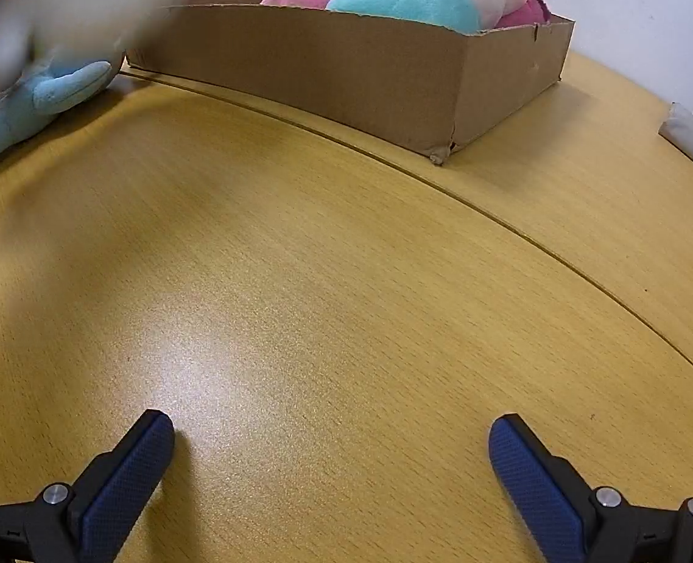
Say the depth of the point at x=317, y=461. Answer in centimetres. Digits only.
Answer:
10.6
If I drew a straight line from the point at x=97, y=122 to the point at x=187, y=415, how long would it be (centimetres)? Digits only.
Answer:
31.0
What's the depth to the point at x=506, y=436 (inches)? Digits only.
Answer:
3.8
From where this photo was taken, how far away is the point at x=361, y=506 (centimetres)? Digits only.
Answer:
9.7
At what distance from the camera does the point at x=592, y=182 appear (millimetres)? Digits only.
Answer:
222
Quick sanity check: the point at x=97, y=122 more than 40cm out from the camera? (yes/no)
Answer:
no
